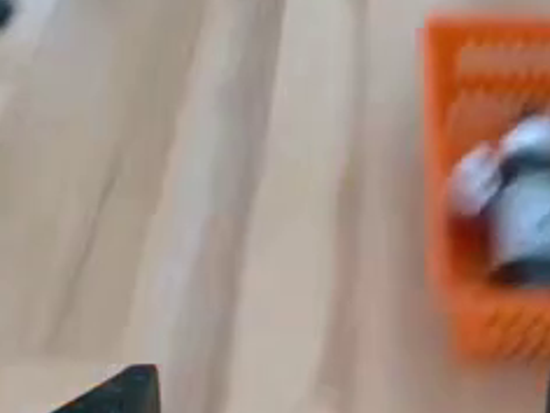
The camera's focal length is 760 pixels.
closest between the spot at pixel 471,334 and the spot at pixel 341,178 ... the spot at pixel 471,334
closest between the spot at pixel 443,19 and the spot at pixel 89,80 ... the spot at pixel 443,19
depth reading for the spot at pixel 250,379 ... 0.286m
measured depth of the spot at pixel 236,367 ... 0.291m
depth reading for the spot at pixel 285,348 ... 0.295m
